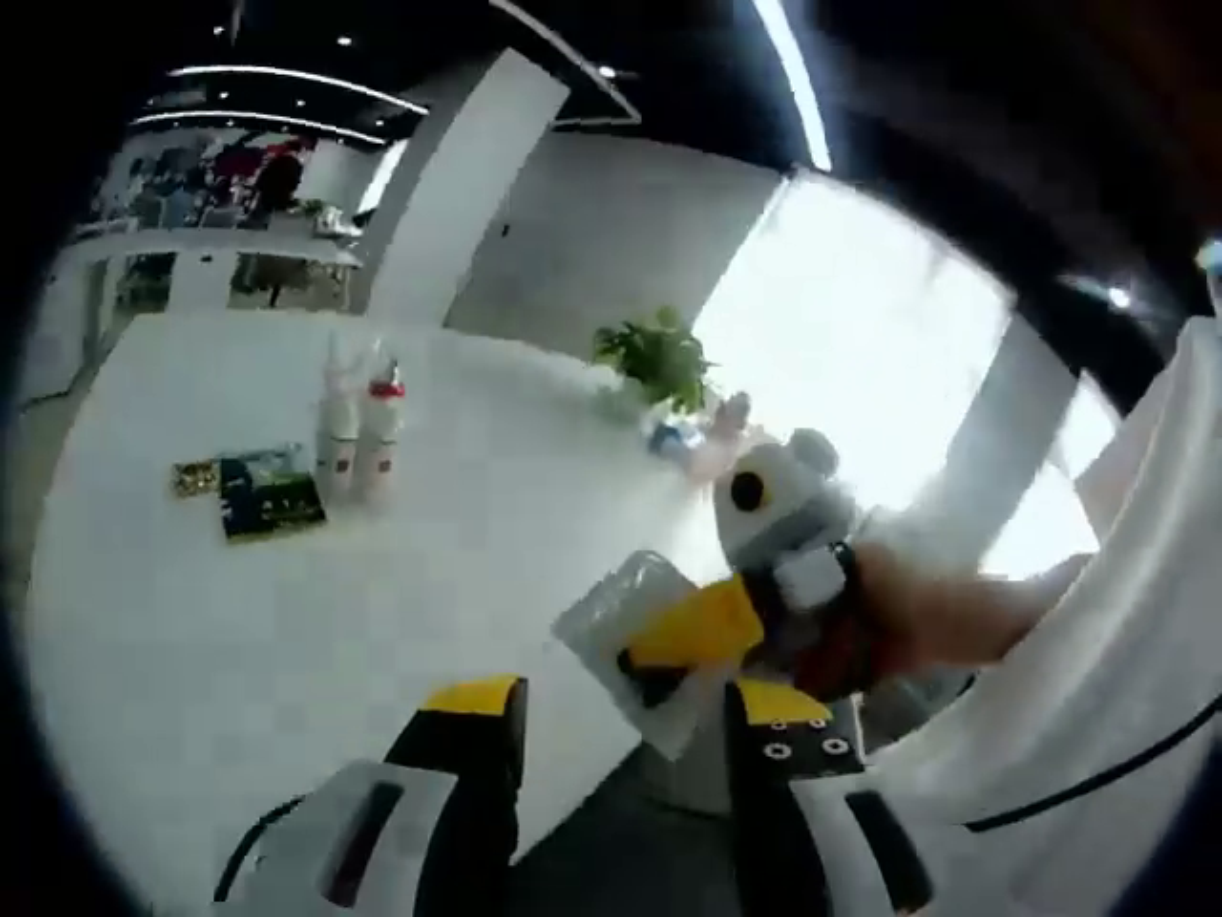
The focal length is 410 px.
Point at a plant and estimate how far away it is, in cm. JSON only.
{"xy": [659, 354], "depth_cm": 108.4}
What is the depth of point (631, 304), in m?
2.547
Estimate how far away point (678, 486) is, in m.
0.951
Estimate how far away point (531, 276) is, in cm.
280.7
